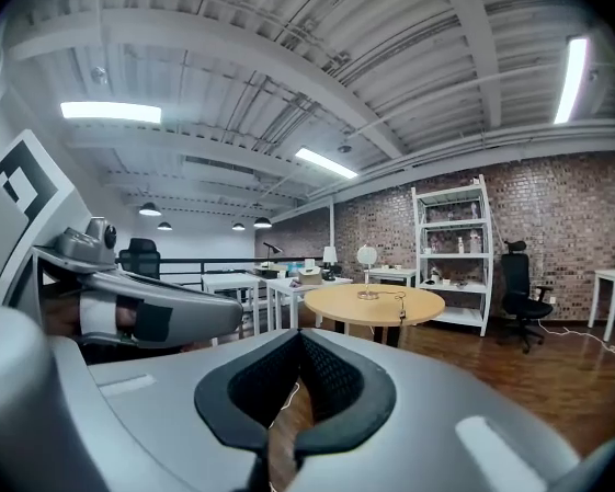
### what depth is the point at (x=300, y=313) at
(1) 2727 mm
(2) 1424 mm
(1)

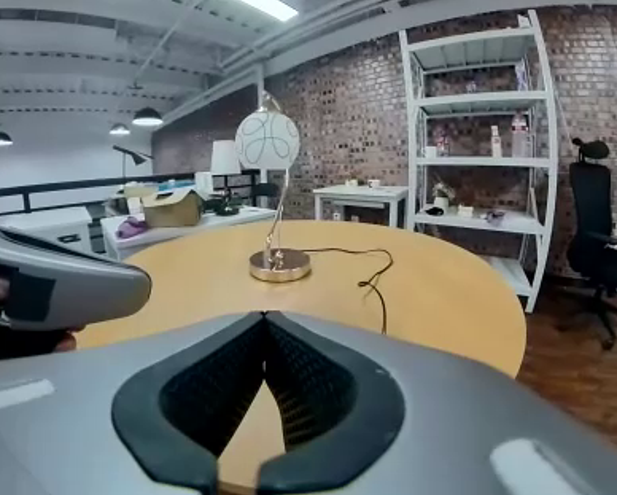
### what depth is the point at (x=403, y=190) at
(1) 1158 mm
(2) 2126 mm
(2)

